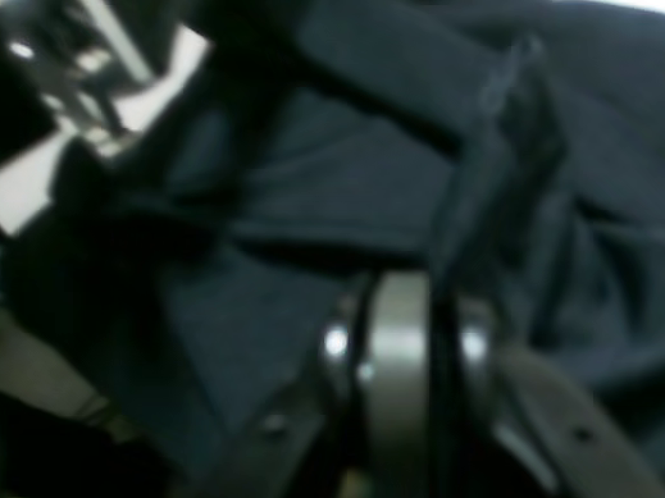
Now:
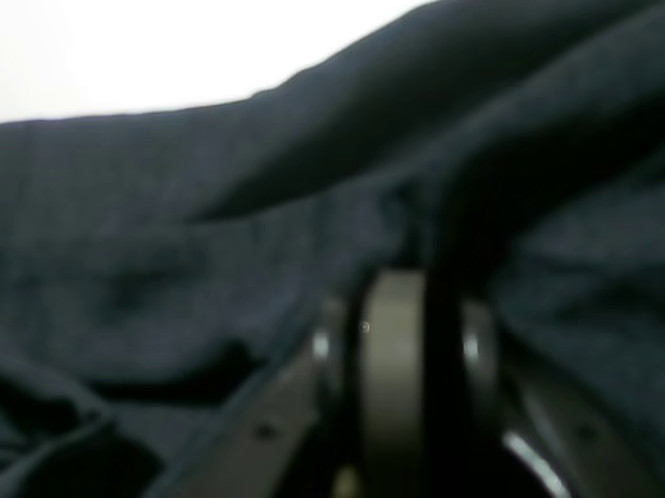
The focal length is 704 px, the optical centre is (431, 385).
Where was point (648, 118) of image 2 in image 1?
out of view
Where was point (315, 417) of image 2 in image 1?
on the gripper
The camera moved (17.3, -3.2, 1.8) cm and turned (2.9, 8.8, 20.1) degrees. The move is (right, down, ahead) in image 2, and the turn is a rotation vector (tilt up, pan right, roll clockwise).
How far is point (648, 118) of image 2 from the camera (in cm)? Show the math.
Match in image 1: out of view, so can't triangulate
Depth: about 12.8 cm
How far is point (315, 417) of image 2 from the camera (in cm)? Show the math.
Match in image 1: it moves with the camera, so can't triangulate
Depth: about 8.8 cm
